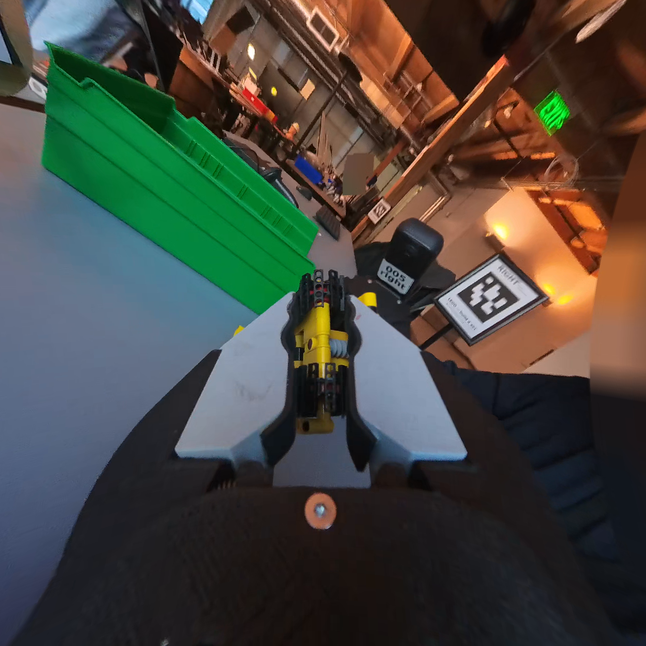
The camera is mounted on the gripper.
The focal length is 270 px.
Question: What distance separates the grey table near [87, 314] from the camera?
Answer: ~195mm

Question: Is the marker sign near [489, 297] in front of the green bin near [168, 181], as seen from the camera?
Answer: no

Question: Tell me the distance between the grey table near [87, 314] and the green bin near [168, 181].
Answer: ~151mm

Question: What is the distance between the camera and the point at [39, 373]?
Answer: ~153mm

